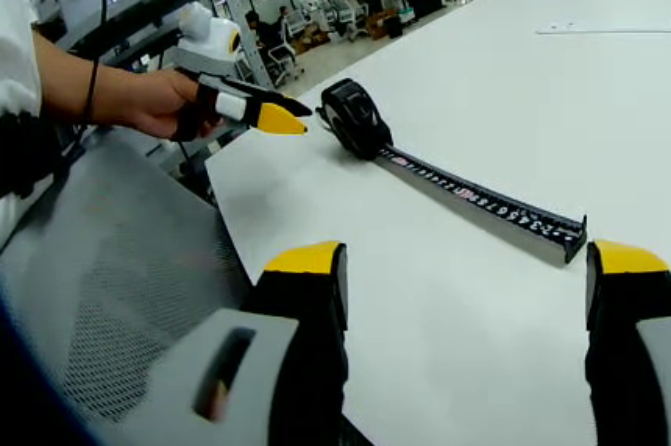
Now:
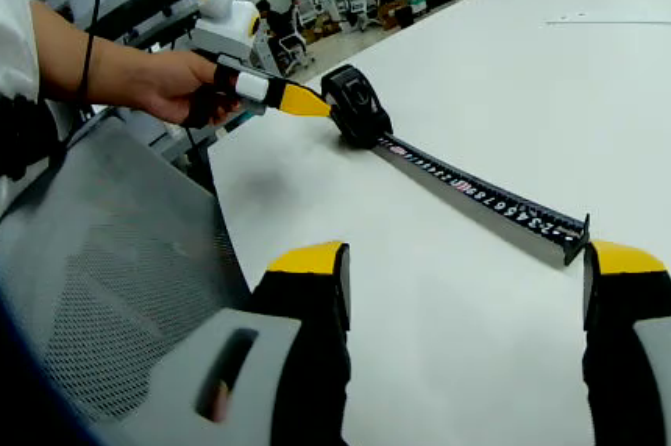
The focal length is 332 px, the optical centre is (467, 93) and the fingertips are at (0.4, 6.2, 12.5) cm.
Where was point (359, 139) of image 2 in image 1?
[361, 151]
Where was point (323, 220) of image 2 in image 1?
[325, 228]
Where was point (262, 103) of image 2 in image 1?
[241, 122]
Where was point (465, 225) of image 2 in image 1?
[467, 229]
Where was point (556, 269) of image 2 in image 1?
[557, 268]
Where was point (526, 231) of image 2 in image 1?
[528, 233]
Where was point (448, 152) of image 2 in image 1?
[447, 159]
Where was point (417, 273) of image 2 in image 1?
[418, 277]
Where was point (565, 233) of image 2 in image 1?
[565, 233]
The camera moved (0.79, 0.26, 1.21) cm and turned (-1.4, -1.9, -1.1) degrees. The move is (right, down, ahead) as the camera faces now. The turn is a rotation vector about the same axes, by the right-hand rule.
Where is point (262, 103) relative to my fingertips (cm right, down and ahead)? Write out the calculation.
Match in image 1: (241, 122)
Lens distortion: too large to triangulate
Estimated depth ≈ 28.5 cm
Right of the camera ≈ -20.4 cm
Down from the camera ≈ 1.0 cm
Offset = (right, down, depth) − fingertips = (-20.4, 1.0, 28.5) − (0.4, 6.2, 12.5) = (-20.8, -5.2, 16.0) cm
Would closing now pinch that exact spot? no
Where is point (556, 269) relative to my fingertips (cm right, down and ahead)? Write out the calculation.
Match in image 1: (557, 268)
Lens distortion: too large to triangulate
Estimated depth ≈ 16.5 cm
Right of the camera ≈ 5.0 cm
Down from the camera ≈ 10.0 cm
Offset = (right, down, depth) − fingertips = (5.0, 10.0, 16.5) − (0.4, 6.2, 12.5) = (4.6, 3.8, 4.0) cm
Would closing now pinch that exact spot? no
